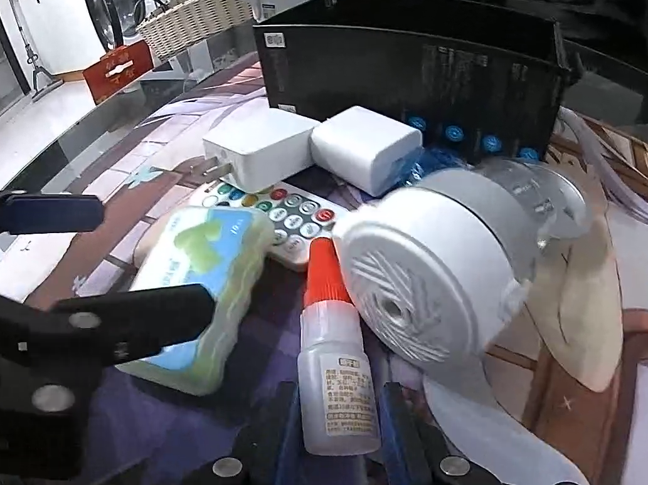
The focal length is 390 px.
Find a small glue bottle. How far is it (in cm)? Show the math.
Pixel: (337, 374)
Edge pixels: (300, 350), (363, 343)
Apparent span = sqrt((363 - 300)^2 + (350 - 343)^2) = 63 px
True span: about 2.0 cm
Depth = focal length * true span / apparent span = 390 * 2.0 / 63 = 12.4 cm
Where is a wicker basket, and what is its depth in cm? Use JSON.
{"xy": [192, 20], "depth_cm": 82.0}
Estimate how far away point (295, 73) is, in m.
0.195
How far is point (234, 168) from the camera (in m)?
0.178
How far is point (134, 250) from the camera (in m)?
0.184
